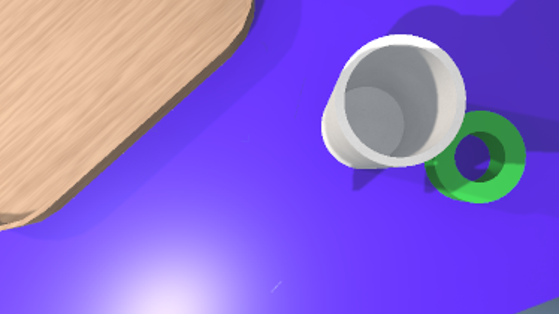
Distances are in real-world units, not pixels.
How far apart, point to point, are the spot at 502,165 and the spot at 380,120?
Around 0.081 metres
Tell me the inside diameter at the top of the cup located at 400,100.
Around 0.050 metres
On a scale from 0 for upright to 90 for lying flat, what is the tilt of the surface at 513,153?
Around 89 degrees
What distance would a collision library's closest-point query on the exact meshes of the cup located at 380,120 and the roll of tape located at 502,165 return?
Around 0.015 metres
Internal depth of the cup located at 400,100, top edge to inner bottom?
Around 0.082 metres
